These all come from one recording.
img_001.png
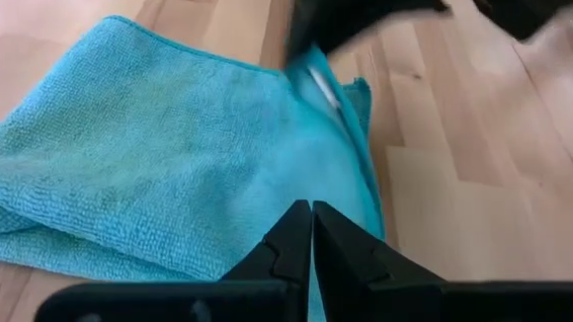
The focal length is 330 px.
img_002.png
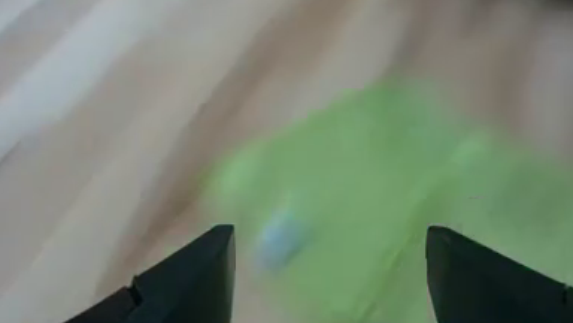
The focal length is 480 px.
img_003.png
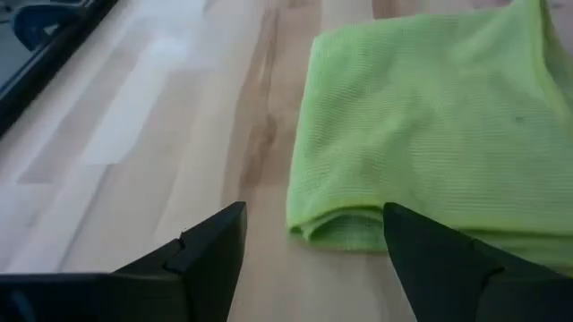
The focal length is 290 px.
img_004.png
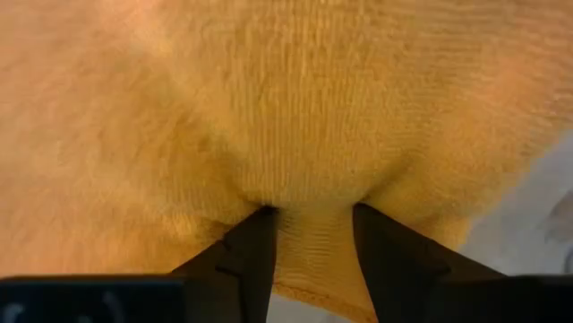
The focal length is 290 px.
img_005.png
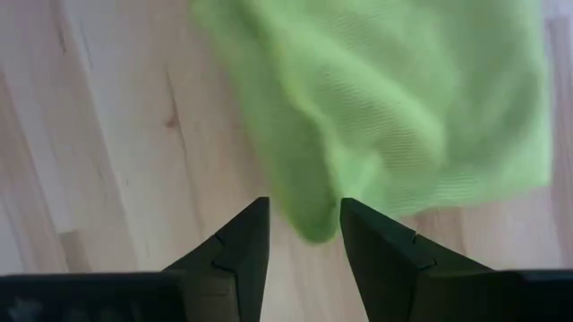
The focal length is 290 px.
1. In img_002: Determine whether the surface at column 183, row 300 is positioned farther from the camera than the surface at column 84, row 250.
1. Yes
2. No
2.
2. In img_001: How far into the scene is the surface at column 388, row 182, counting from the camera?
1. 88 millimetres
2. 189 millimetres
2.
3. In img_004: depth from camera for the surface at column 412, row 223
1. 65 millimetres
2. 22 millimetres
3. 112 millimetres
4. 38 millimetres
3.
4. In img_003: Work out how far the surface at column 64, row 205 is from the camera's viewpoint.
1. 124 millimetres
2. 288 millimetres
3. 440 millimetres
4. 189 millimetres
4.
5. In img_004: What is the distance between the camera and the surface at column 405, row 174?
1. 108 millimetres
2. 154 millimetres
1.
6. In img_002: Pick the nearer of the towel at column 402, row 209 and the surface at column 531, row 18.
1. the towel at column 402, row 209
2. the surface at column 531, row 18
1.
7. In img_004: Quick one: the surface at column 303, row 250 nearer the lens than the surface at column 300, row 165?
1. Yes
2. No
2.
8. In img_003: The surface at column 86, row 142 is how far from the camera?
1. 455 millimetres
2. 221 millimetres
2.
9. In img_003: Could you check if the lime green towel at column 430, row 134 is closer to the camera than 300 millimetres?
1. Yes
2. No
1.
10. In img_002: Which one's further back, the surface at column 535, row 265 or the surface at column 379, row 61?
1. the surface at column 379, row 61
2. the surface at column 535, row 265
1.
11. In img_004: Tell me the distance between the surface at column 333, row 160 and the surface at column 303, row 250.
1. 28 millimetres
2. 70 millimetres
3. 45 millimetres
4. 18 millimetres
3.
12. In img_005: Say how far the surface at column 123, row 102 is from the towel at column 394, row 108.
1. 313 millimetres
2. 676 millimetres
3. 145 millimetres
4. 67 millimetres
3.
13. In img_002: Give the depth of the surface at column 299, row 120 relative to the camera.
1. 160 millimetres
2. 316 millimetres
2.
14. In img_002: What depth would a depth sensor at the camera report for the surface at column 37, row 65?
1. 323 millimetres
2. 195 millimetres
1.
